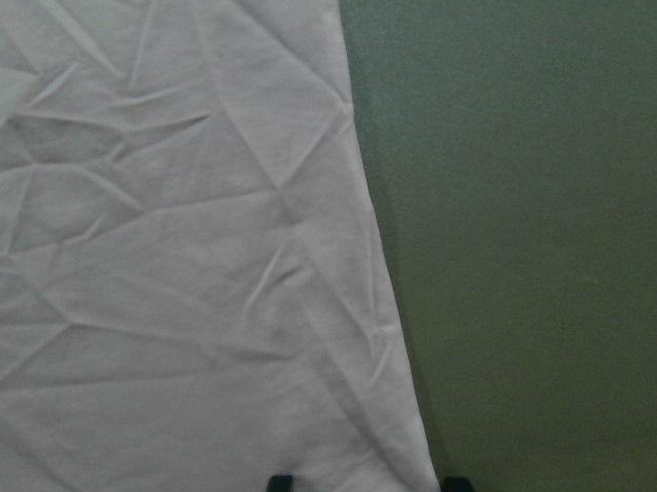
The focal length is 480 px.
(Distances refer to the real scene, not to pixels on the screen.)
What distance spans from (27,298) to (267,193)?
0.256 feet

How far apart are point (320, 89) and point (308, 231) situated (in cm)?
4.7

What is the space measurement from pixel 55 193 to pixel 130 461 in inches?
3.30

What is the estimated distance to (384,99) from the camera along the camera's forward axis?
0.155 meters

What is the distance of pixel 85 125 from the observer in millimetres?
148

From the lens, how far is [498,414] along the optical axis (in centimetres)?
14.9

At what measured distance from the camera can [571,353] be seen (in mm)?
152

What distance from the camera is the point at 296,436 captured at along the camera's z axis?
0.145 m

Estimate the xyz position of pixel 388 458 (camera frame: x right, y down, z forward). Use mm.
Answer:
(18, 65, 146)

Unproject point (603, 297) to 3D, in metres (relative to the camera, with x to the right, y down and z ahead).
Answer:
(0.089, 0.017, 0.154)

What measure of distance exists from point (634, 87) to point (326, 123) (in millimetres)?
105

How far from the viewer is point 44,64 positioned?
147 mm

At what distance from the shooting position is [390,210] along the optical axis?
0.152 metres

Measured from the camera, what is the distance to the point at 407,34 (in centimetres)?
15.7

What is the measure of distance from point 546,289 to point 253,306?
0.093 metres

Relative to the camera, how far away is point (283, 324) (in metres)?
0.147

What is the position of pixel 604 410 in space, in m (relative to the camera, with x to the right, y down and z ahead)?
(0.087, 0.052, 0.151)

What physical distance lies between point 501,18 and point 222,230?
11.6 cm
